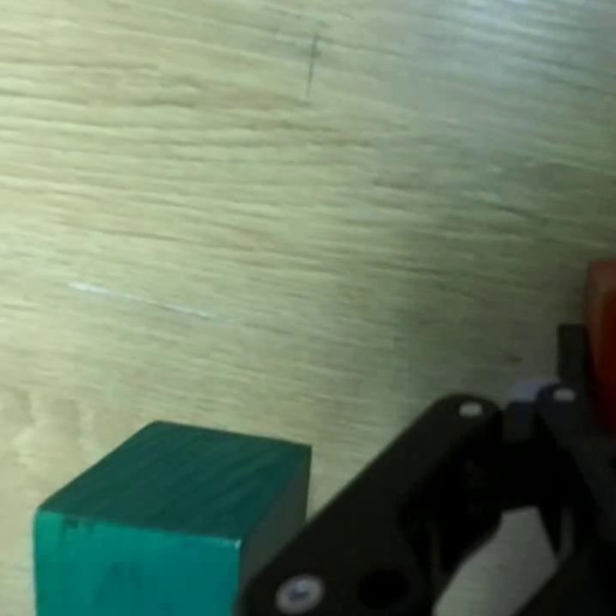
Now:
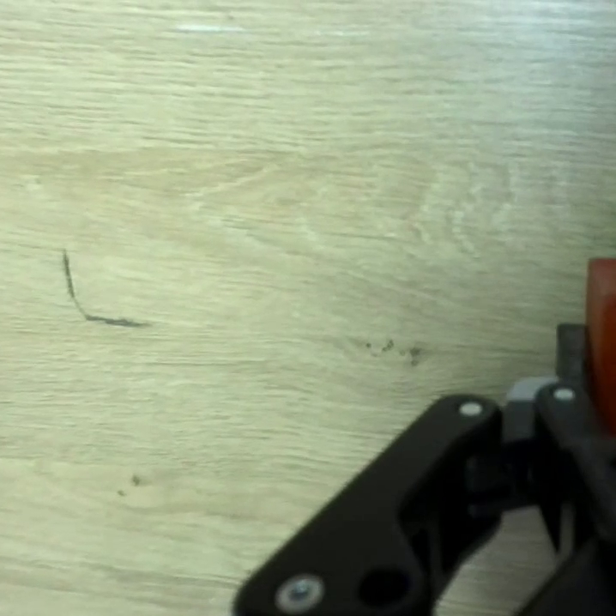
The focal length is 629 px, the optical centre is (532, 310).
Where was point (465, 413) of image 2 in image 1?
on the gripper
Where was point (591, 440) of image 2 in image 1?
on the gripper
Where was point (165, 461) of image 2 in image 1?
out of view
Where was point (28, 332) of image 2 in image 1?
out of view
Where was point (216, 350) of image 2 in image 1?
out of view
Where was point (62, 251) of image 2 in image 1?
out of view
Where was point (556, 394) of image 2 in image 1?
on the gripper
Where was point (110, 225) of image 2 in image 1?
out of view
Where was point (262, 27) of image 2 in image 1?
out of view
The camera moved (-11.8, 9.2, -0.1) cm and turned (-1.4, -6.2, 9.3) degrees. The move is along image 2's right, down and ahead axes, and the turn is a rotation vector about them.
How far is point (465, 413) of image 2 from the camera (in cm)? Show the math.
Same point in image 1: it moves with the camera, so can't triangulate
Estimated depth ≈ 11.7 cm
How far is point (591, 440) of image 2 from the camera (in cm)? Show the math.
Same point in image 1: it moves with the camera, so can't triangulate
Estimated depth ≈ 10.4 cm
